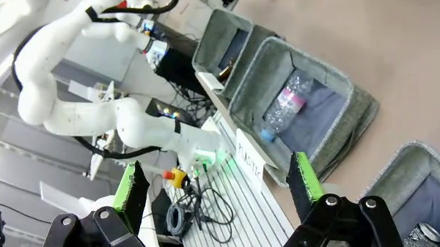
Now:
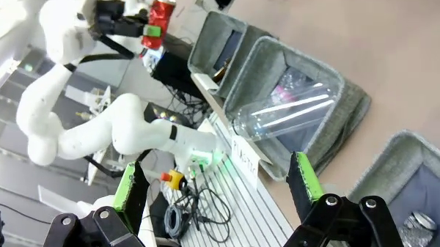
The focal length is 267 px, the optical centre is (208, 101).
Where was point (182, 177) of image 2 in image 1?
[185, 176]
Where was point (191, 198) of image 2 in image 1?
[193, 197]
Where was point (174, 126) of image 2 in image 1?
[177, 125]
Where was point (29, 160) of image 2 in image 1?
[32, 154]
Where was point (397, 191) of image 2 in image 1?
[403, 201]
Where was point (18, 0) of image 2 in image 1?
out of view
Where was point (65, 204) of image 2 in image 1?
[66, 201]
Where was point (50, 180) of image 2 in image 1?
[53, 175]
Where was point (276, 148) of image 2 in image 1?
[281, 152]
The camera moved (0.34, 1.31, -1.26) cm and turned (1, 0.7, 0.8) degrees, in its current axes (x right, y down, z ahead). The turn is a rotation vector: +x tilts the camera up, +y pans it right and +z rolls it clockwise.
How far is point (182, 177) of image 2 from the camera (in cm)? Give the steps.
Match in image 1: (185, 176)
Lens distortion: small
Corrected for the turn = (185, 176) rotated by (-1, -0.7, -0.8) degrees = (183, 181)
Shift in y = 181 − 177 = 4 px, too small to triangulate
Estimated depth ≈ 108.9 cm
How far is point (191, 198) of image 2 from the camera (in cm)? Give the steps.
Match in image 1: (193, 197)
Lens distortion: too large to triangulate
Estimated depth ≈ 100.4 cm
